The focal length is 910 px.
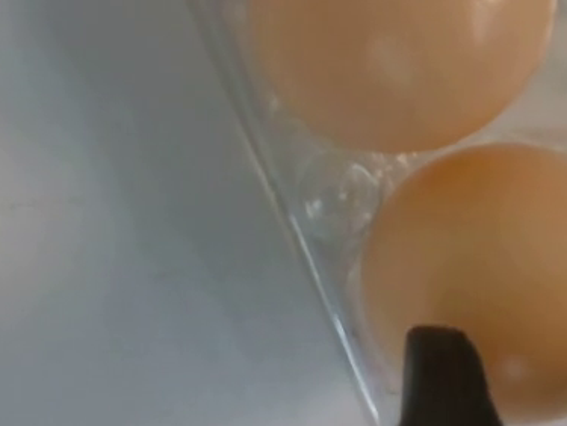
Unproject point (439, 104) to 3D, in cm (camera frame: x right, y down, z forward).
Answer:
(2.0, -1.4, 11.4)

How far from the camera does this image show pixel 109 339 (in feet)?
0.530

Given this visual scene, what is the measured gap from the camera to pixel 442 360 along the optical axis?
0.102 metres

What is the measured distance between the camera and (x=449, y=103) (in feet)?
0.375

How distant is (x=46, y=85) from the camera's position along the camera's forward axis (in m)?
0.154

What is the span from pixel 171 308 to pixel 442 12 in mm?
79

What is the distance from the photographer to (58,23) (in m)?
0.153

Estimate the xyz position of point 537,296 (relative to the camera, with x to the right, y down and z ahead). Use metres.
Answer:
(0.032, 0.010, 0.114)

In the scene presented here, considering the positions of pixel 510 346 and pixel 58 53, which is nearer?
pixel 510 346

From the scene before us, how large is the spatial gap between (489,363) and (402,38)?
43 mm

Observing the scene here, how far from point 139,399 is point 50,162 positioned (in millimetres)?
45

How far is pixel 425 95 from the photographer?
113 millimetres

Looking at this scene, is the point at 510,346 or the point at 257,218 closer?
the point at 510,346

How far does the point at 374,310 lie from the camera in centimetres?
13.2

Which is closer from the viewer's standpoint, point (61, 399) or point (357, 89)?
point (357, 89)

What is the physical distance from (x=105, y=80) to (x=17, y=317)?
0.043 meters

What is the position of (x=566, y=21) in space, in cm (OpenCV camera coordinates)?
(5.0, -3.4, 16.2)

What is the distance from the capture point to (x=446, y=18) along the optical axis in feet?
0.354

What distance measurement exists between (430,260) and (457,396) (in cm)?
3.0

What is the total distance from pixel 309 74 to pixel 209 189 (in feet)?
0.159

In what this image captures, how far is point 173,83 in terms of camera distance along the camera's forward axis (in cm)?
15.7
